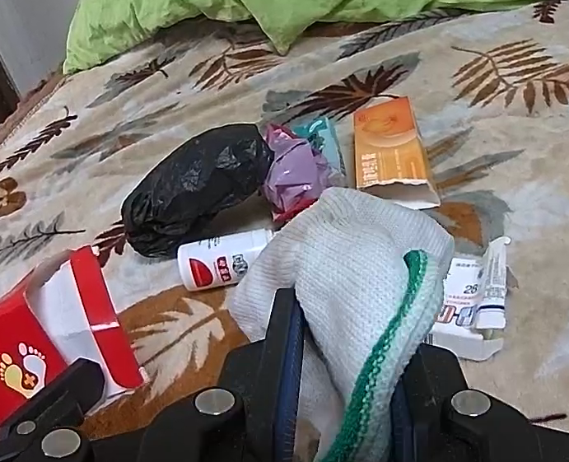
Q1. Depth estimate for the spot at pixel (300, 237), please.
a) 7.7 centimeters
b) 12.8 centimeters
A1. b

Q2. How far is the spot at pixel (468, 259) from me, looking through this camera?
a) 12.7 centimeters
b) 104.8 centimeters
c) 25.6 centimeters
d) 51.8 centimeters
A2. c

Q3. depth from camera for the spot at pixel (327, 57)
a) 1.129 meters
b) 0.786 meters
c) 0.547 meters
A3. c

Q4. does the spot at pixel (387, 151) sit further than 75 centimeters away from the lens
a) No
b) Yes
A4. a

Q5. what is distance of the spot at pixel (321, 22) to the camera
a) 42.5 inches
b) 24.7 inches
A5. b

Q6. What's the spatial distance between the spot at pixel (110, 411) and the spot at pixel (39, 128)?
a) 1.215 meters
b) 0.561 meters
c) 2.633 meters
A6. b

